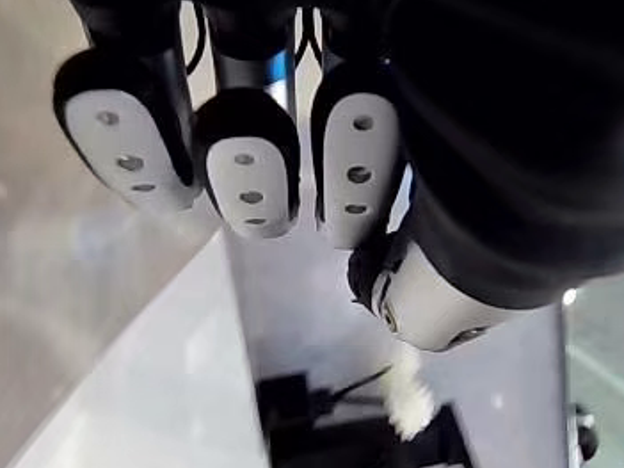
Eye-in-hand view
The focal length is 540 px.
The estimated depth of the spot at pixel 18,123 from the camera is 16.7cm.
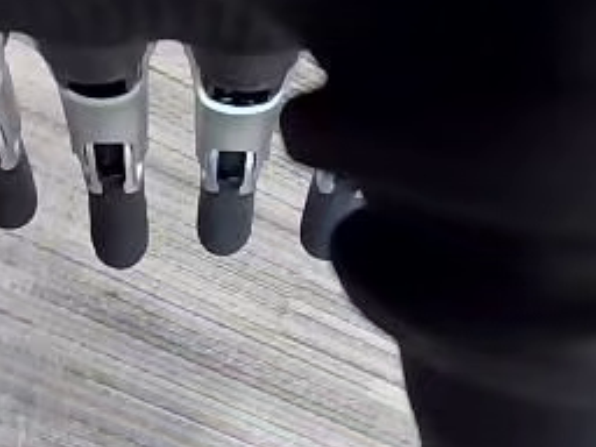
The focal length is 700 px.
The estimated depth of the spot at pixel 522,399 from the camera is 6.5cm.
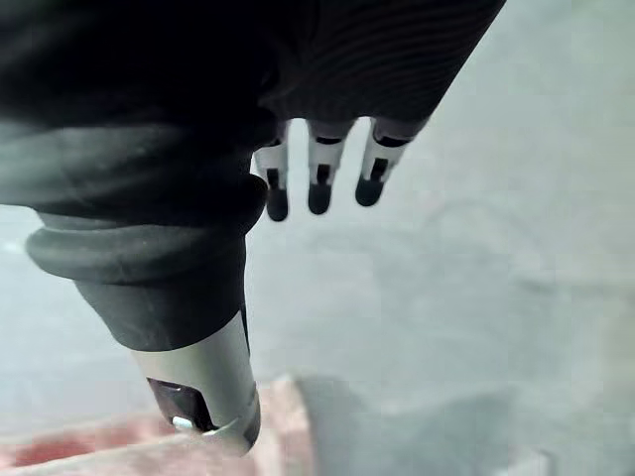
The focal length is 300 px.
The estimated depth of the spot at pixel 480,353 from the camera is 33.3cm.
